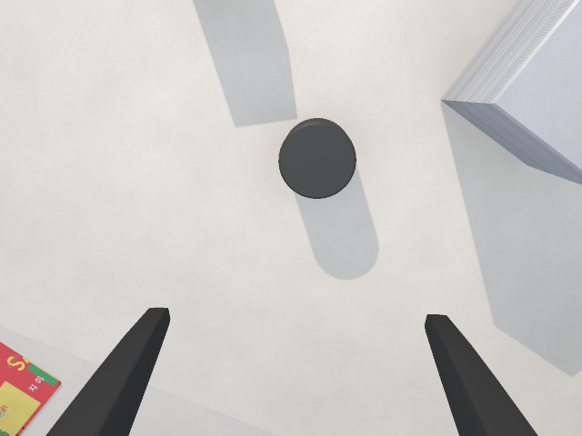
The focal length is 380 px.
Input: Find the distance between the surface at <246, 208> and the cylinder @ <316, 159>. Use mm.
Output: 55 millimeters.
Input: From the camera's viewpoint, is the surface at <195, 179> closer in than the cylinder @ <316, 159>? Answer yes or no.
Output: No.
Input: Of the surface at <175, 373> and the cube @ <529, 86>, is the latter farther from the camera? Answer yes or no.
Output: No.
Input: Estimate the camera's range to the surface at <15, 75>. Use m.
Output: 0.191 meters.
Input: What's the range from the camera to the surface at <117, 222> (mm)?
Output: 213 millimeters.
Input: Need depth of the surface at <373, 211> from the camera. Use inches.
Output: 8.0 inches.
